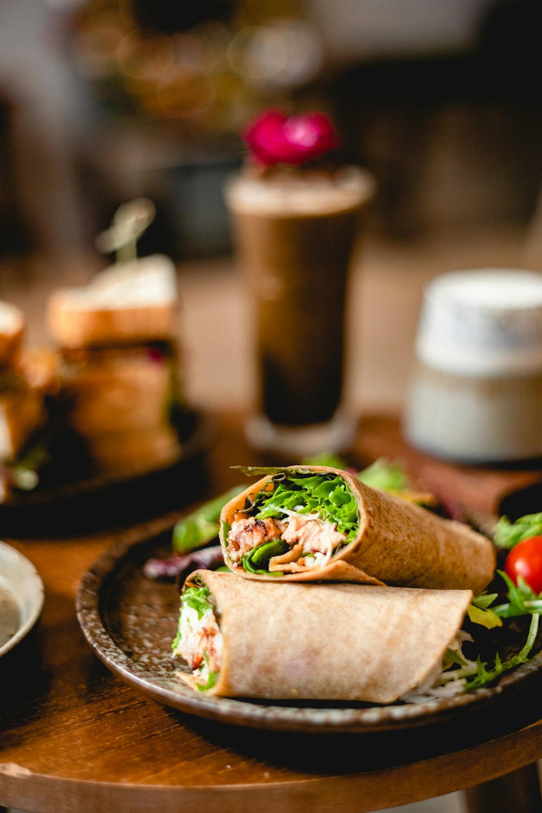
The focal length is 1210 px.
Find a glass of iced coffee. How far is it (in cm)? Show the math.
Location: (299, 294)
Endpoints: (296, 118), (299, 453)
Apparent span = √((299 − 296)² + (453 − 118)²) = 335 px
Actual span ≈ 18.7 cm
Distance from the camera = focal length × actual span ÷ apparent span = 1210 × 18.7 ÷ 335 = 67.5 cm
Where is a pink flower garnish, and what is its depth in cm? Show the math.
Location: (290, 137)
Endpoints: (245, 140), (335, 135)
Apparent span = √((335 − 245)² + (140 − 135)²) = 90 px
Actual span ≈ 4.9 cm
Distance from the camera = focal length × actual span ÷ apparent span = 1210 × 4.9 ÷ 90 = 65.9 cm
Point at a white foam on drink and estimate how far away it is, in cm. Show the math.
Location: (301, 193)
Endpoints: (226, 196), (372, 188)
Apparent span = √((372 − 226)² + (196 − 188)²) = 146 px
Actual span ≈ 8.0 cm
Distance from the camera = focal length × actual span ÷ apparent span = 1210 × 8.0 ÷ 146 = 66.3 cm
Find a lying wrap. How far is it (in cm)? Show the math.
Location: (325, 639)
Endpoints: (174, 649), (457, 632)
Apparent span = √((457 − 174)² + (649 − 632)²) = 284 px
Actual span ≈ 10.6 cm
Distance from the camera = focal length × actual span ÷ apparent span = 1210 × 10.6 ÷ 284 = 45.2 cm
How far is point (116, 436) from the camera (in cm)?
68.5
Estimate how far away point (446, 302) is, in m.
0.634
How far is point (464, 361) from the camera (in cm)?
63.0
